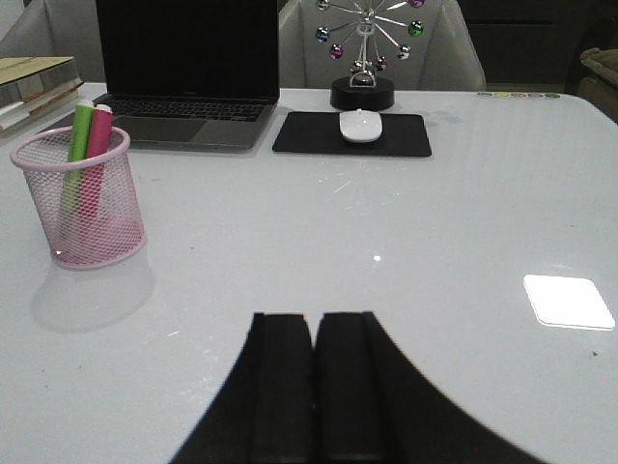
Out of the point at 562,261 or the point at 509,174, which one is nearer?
the point at 562,261

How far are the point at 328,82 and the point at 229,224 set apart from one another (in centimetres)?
62.9

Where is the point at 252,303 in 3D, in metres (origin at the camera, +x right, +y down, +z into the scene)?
(-0.042, 0.064, 0.373)

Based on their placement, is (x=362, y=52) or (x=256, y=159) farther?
(x=362, y=52)

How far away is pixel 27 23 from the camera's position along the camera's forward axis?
43.53 inches

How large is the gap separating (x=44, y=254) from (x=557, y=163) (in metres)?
0.574

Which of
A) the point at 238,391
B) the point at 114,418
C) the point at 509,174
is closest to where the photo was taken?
the point at 238,391

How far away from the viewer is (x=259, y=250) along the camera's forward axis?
433mm

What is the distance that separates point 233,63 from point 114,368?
58.6cm

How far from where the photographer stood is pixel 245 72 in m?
0.787

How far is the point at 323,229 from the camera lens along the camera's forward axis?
1.522 feet

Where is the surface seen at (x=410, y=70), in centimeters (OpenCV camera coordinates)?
(21.2, -30.5, 96.7)

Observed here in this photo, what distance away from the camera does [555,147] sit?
62.9 centimetres

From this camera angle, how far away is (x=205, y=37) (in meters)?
0.774

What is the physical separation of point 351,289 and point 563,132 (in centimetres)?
46.9

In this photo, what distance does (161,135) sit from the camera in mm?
652

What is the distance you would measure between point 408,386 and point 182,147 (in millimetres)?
597

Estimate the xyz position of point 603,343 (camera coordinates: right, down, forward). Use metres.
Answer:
(0.208, 0.085, 0.334)

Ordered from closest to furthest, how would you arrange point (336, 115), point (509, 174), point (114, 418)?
point (114, 418) → point (509, 174) → point (336, 115)

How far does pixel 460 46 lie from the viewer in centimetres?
90.6

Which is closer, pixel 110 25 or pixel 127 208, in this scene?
pixel 127 208

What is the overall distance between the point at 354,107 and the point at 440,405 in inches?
28.27

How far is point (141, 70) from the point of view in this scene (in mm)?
808
